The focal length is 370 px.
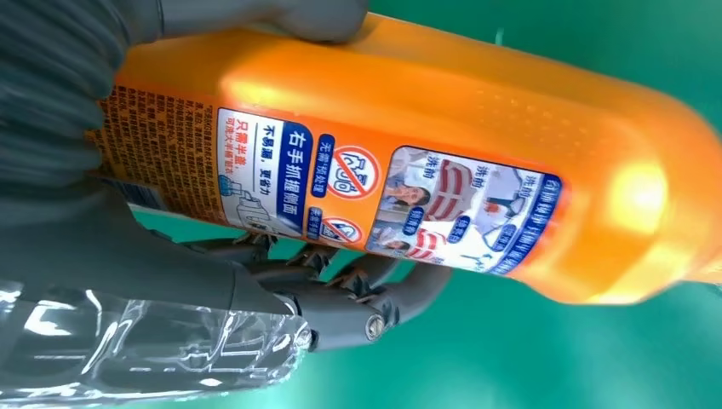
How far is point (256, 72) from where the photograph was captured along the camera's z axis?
0.334 feet

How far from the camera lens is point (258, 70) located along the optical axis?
0.102 metres
